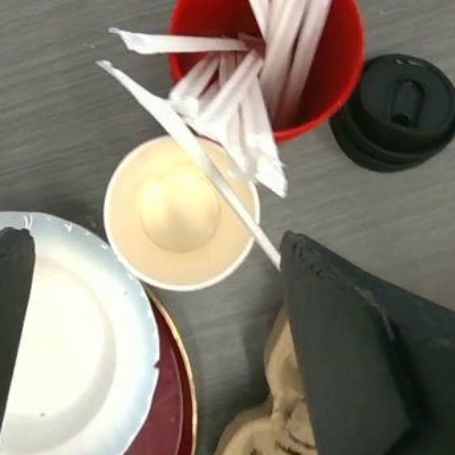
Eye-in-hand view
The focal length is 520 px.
fingers closest to the white plate @ (84,377) or the red cup ... The red cup
